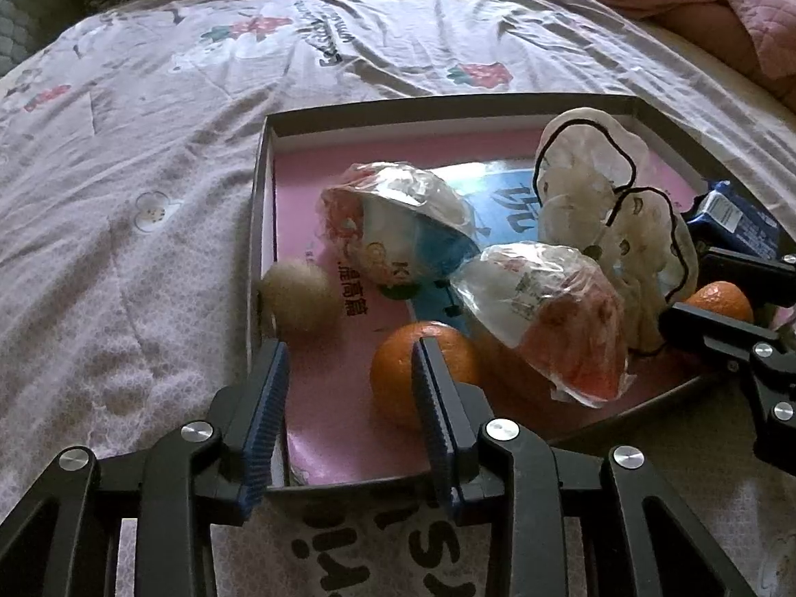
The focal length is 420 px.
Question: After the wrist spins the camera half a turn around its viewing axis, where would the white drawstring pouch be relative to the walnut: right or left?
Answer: left

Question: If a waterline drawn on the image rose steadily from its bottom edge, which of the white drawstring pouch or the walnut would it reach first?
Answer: the walnut

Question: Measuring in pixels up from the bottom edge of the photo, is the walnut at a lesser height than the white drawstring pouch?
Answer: yes

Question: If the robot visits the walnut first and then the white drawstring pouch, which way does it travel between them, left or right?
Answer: right

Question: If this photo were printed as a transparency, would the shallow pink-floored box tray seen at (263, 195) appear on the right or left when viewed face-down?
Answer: right

